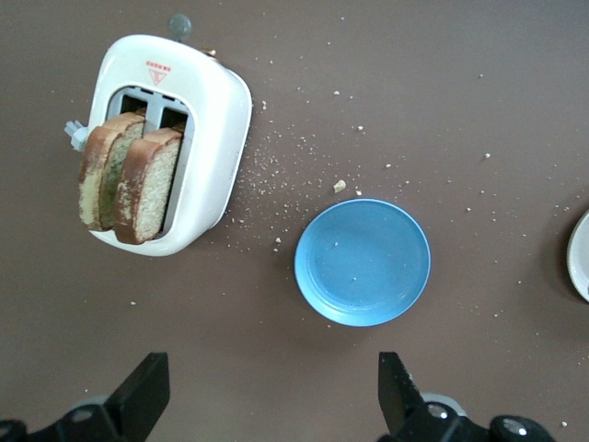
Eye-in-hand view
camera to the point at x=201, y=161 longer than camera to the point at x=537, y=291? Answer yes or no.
no
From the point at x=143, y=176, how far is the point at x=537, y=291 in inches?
22.7
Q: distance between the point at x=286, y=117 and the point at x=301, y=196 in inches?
4.5
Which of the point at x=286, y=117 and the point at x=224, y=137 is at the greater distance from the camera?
point at x=286, y=117
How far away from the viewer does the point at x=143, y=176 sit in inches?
11.4
